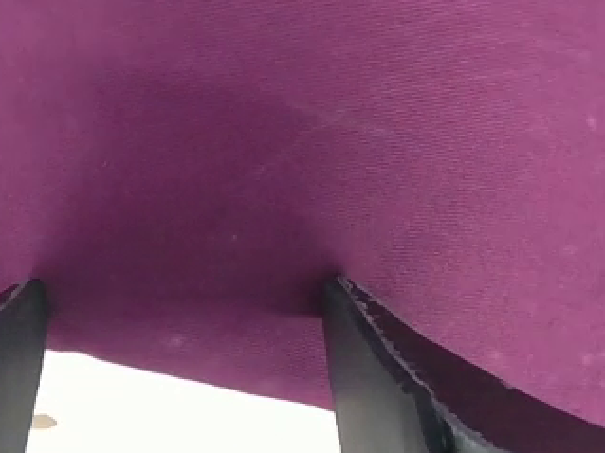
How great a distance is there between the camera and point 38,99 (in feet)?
0.428

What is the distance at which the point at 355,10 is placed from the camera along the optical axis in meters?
0.124

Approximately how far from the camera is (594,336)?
159 millimetres

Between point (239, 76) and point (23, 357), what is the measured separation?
6.2 cm

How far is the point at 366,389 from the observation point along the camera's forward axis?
112mm

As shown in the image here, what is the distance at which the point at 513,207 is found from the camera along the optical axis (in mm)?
144

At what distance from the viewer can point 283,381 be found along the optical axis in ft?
0.541

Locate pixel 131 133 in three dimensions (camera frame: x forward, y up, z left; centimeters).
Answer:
(13.4, 1.7, 3.2)

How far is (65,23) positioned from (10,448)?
7.2 centimetres

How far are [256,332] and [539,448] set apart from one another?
91mm

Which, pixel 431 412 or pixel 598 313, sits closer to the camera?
pixel 431 412

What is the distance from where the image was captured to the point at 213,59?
128 millimetres

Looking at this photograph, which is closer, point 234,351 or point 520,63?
point 520,63

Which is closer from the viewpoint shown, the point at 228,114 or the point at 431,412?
the point at 431,412

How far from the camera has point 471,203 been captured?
14.4 centimetres

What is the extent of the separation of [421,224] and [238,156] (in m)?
0.038

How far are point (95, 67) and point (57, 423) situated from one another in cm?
9.0

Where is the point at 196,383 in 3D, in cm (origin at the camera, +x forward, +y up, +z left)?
(16.7, -3.5, 2.4)

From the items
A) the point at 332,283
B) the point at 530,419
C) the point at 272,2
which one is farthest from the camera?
the point at 332,283

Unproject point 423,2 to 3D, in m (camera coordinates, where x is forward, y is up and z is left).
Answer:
(0.124, 0.038, -0.020)

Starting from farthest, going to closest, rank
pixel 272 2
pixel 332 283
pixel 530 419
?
pixel 332 283 → pixel 272 2 → pixel 530 419

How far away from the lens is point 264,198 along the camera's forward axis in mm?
142

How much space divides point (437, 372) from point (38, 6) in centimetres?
8.8
